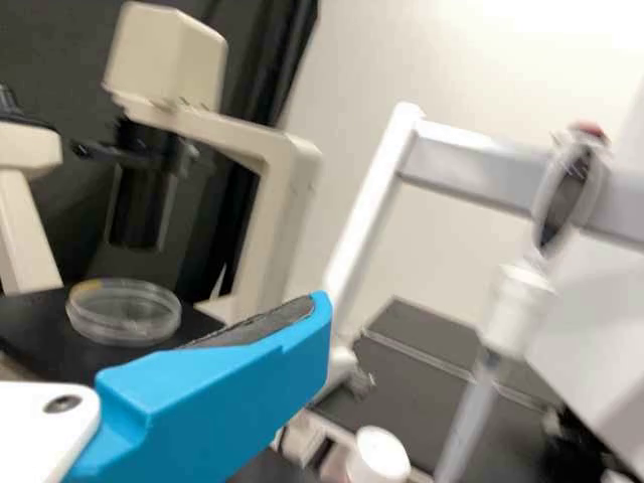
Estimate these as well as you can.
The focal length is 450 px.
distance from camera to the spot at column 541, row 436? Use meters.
Roughly 0.521 meters

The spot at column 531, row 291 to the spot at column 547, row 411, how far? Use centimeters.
Roughly 36.8 centimeters

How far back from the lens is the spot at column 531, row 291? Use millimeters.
Roughly 313 millimeters

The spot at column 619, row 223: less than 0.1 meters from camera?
No

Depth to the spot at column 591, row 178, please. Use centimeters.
Roughly 32.3 centimeters

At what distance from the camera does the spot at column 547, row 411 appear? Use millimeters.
Roughly 593 millimeters

